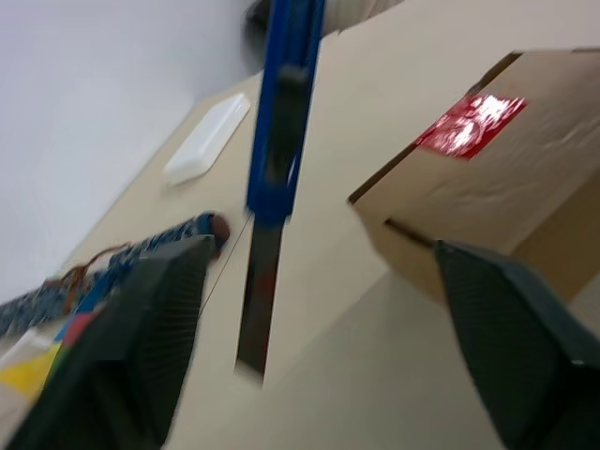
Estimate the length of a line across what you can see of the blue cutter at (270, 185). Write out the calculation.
Actual size ~ 1.3 cm
Edges: (249, 182), (295, 189)
Size in pixels = sqrt((295 - 249)**2 + (189 - 182)**2) = 47 px
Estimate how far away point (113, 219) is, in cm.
66.7
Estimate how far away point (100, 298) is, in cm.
37.9
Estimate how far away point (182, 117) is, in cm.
81.8
